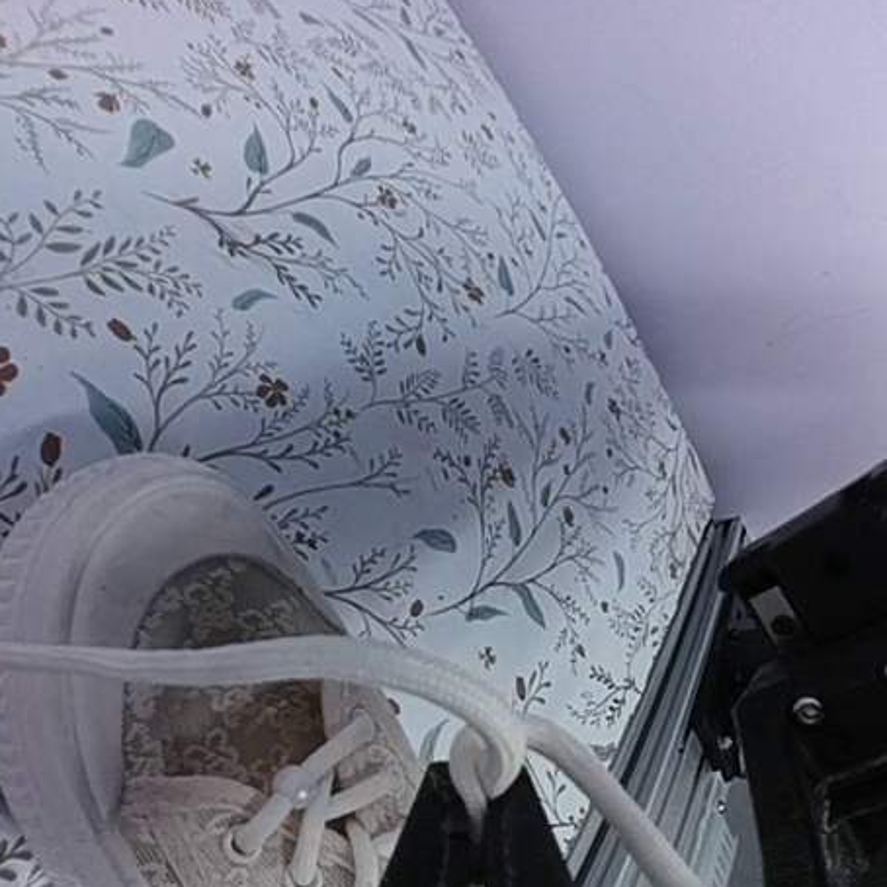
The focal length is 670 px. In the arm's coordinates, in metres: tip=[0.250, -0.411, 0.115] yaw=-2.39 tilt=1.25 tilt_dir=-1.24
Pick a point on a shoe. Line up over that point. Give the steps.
Shoe: pixel (249, 805)
Where the gripper would land: (274, 793)
Error right in the image ~ -0.004 m
Error up in the image ~ -0.004 m
Image right, in the arm's axes = (cos(yaw), sin(yaw)) = (cos(-2.39), sin(-2.39)) = (-0.731, -0.683)
Image up, in the arm's axes = (-sin(yaw), cos(yaw)) = (0.683, -0.731)
Move = error right * image right + error up * image up = -0.004 * (-0.731, -0.683) + (-0.004) * (0.683, -0.731) = (0.000, 0.006) m
New position = tip + move = (0.250, -0.411) + (0.000, 0.006) = (0.250, -0.405) m
Distance to move = sqrt(0.000**2 + 0.006**2) = 0.006 m
Lined up to begin with (within 0.02 m)? 0.006 < 0.02, so yes
